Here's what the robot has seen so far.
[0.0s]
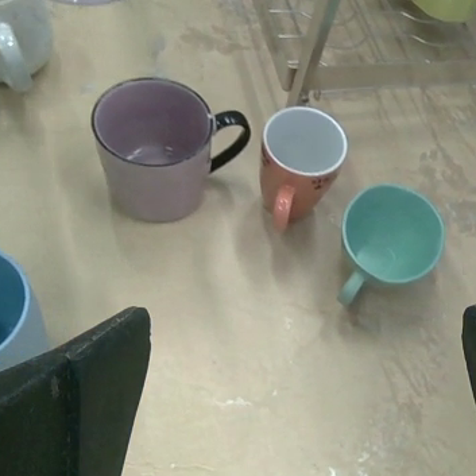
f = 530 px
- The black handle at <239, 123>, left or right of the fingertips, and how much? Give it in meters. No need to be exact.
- 0.06 m to the left.
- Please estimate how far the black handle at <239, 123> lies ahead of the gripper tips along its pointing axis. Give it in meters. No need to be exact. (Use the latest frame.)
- 0.28 m.
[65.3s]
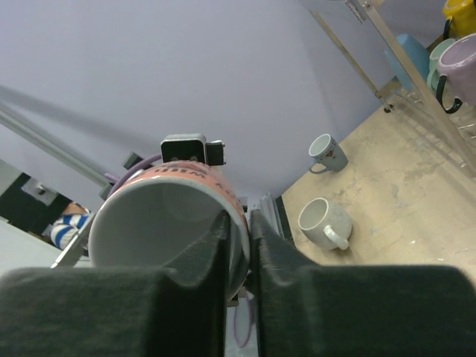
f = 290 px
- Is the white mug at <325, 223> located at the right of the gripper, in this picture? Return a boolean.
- True
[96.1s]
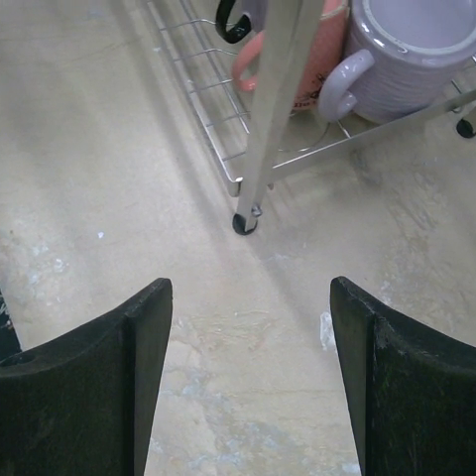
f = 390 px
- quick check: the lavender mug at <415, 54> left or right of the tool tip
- Right.
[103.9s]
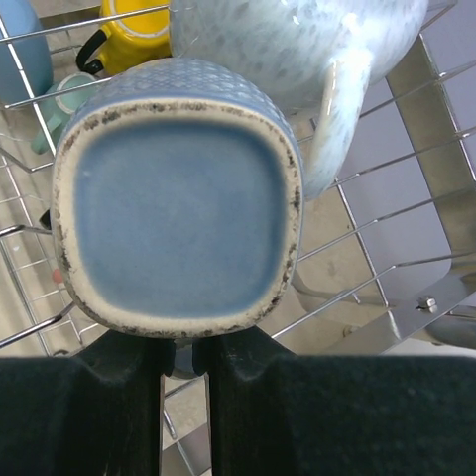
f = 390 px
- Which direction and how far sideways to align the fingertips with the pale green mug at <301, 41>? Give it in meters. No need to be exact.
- 0.04 m to the right.
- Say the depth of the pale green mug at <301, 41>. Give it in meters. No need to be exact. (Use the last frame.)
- 0.12 m.
